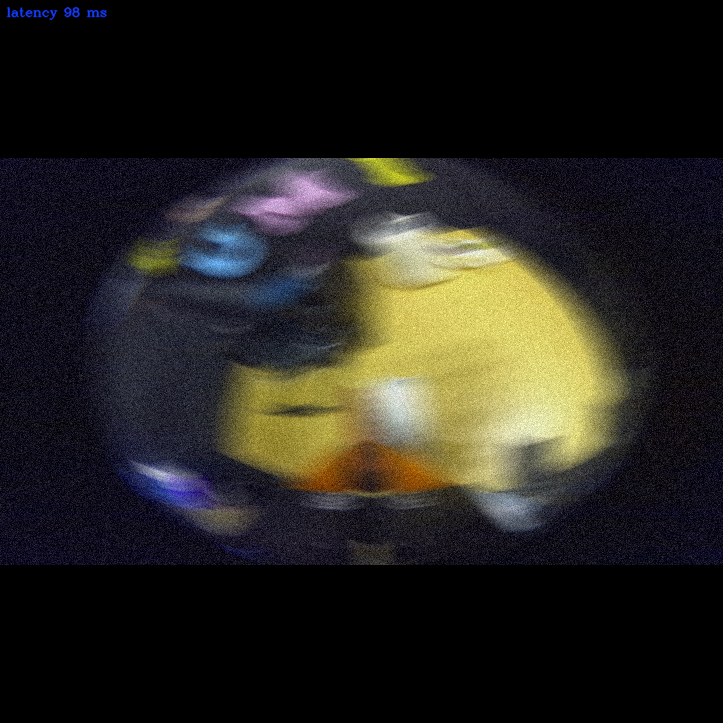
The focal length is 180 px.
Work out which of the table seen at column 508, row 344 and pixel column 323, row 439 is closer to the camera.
The table seen at column 508, row 344, I think.
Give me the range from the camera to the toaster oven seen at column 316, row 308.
Close to 26.1 cm.
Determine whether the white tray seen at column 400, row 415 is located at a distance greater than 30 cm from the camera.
no
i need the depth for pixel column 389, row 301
40.8 cm from the camera.
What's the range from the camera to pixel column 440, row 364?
28.6 cm from the camera.
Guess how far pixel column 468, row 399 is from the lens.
It's 24.0 cm away.
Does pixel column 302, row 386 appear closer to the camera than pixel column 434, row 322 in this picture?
no
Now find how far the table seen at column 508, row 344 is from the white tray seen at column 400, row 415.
About 21.5 cm apart.
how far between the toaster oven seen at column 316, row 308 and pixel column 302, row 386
Just about 26.1 cm.
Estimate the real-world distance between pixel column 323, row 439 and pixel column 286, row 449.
Best guess: 14.4 cm.
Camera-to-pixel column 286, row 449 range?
I'd estimate 40.0 cm.
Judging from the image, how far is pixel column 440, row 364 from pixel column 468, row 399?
I get 8.0 cm.
